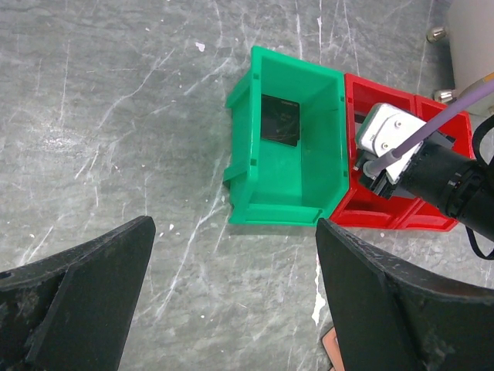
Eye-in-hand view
- I'm about to grab the green bin. How wide is it?
a) 189 millimeters b) 129 millimeters
- b
- I need the length of the green bin.
a) 185 millimeters b) 347 millimeters c) 651 millimeters
- a
